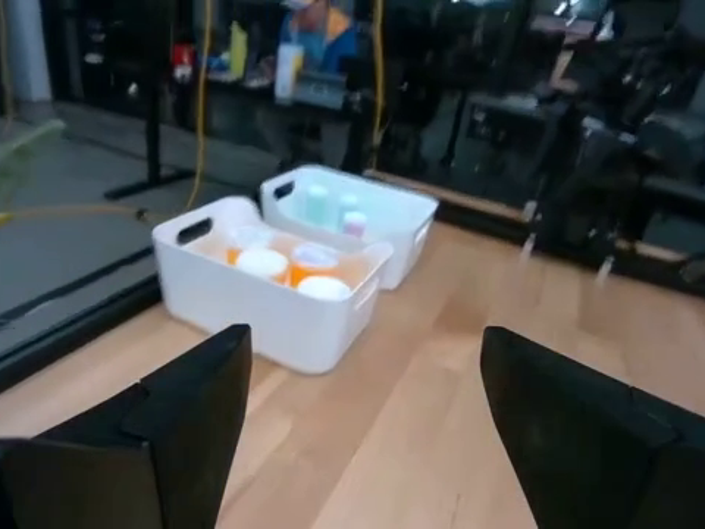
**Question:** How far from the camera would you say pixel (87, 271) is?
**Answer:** Approx. 1.96 m

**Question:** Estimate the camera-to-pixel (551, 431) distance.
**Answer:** Approx. 0.08 m

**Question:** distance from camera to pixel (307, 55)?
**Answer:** Approx. 2.25 m

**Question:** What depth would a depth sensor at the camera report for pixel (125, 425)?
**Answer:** Approx. 0.06 m

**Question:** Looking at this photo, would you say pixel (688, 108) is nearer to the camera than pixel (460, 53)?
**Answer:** Yes

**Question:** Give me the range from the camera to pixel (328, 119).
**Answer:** Approx. 1.97 m

